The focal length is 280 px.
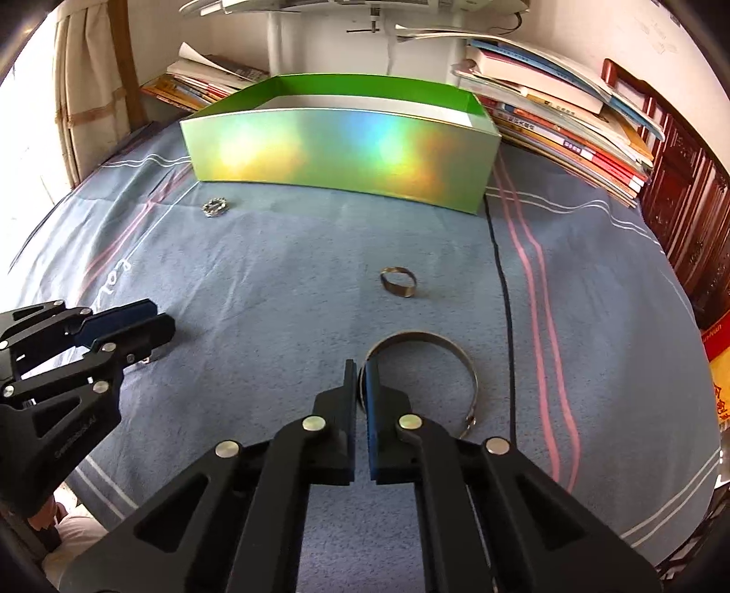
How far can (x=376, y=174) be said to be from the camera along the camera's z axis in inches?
8.05

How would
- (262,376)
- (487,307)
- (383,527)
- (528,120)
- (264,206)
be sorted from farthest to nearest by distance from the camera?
(528,120)
(264,206)
(487,307)
(262,376)
(383,527)

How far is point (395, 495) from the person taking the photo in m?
0.10

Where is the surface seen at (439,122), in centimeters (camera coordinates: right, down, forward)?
(5.3, -11.7, 15.8)

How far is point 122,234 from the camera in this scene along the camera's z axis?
198mm

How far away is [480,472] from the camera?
6.2cm

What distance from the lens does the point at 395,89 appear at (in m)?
0.29

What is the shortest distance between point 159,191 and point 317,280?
9.45 inches

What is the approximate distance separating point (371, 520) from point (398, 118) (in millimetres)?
226

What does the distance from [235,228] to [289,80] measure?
0.28m

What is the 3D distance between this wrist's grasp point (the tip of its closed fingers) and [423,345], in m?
0.04

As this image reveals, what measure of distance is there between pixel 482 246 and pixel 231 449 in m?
0.19

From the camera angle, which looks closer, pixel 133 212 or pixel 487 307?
pixel 487 307

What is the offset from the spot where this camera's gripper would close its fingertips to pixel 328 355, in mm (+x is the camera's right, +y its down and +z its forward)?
(-17, -7, 8)

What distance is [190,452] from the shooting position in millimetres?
101

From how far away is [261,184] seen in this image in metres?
0.23

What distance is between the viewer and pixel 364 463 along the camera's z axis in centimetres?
10.6

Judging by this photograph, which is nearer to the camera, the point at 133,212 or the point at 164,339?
the point at 164,339

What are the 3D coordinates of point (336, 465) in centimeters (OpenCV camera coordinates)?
(-0.6, 4.5, 6.5)

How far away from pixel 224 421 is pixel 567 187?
1.276 ft

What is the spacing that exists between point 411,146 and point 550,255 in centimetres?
13.2

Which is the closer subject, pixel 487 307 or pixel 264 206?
pixel 487 307

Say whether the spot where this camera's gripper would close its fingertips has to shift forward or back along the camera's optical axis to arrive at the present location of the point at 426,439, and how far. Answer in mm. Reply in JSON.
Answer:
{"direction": "back", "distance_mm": 60}

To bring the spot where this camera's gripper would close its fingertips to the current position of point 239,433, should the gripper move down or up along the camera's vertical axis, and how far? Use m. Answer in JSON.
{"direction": "down", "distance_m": 0.027}

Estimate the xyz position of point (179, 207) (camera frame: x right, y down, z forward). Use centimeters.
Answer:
(-17.3, -8.5, 21.8)

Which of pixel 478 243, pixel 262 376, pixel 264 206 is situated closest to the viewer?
pixel 262 376

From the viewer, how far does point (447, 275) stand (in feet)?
0.56
